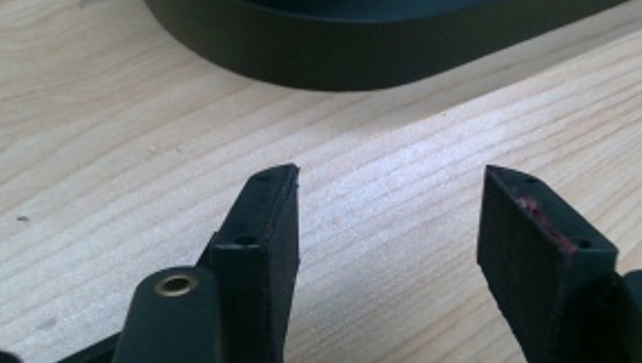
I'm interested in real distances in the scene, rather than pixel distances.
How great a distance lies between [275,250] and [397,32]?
0.086 metres

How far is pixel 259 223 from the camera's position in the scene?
3.17 inches

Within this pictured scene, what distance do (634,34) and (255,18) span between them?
149 mm

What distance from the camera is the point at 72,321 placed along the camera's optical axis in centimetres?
11.9

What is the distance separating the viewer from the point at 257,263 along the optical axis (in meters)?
0.074

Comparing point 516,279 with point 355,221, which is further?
point 355,221

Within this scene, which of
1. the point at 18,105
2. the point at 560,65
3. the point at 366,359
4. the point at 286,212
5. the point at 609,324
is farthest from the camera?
the point at 560,65

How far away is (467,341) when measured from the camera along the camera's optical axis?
120mm

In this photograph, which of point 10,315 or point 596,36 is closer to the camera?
point 10,315

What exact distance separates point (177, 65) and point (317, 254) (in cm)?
8.1

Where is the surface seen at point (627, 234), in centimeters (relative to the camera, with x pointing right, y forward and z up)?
(9.0, 13.8, -1.6)

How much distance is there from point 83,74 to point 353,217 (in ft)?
0.322

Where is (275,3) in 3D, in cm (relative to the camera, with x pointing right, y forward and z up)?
(-1.7, 17.7, 6.5)

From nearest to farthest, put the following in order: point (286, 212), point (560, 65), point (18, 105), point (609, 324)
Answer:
1. point (609, 324)
2. point (286, 212)
3. point (18, 105)
4. point (560, 65)

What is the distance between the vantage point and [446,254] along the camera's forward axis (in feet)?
0.433

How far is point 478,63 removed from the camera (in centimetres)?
17.0

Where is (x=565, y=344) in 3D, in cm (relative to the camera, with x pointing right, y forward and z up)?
(3.8, 7.3, -2.5)

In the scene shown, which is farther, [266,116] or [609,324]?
[266,116]

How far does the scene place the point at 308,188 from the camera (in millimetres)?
141

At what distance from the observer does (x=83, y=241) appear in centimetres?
12.9

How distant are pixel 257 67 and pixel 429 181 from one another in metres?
0.065

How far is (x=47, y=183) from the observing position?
0.450 feet

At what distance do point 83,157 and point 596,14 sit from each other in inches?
7.63
